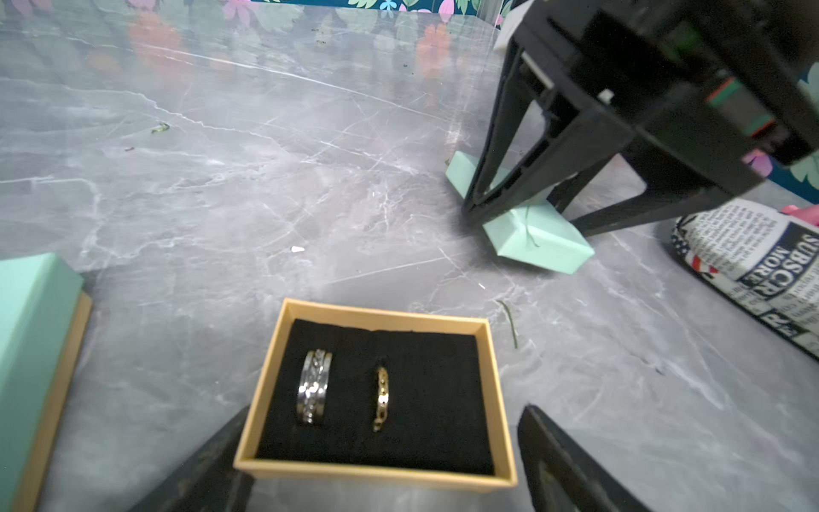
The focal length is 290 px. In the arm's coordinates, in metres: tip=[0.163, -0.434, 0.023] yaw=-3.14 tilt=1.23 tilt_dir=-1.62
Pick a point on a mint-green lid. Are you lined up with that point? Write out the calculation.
Mint-green lid: pixel (544, 248)
Spot straight below the gripper: (396, 420)
Offset right in the picture ~ 0.072 m
Offset up in the picture ~ 0.071 m
Picture right, in the arm's axes = (cos(yaw), sin(yaw)) = (cos(-3.14), sin(-3.14)) = (-1.000, -0.002)
Picture up, in the arm's axes = (-sin(yaw), cos(yaw)) = (0.002, -1.000)
Move = offset right * picture right + offset up * picture up = 0.072 * (-1.000, -0.002) + 0.071 * (0.002, -1.000) = (-0.072, -0.071) m
New position = tip + move = (0.163, -0.434) + (-0.072, -0.071) = (0.091, -0.505) m
Length of the move = sqrt((-0.072)**2 + (-0.071)**2) = 0.101 m
Lined up (within 0.02 m)? 0.101 >= 0.02, so no
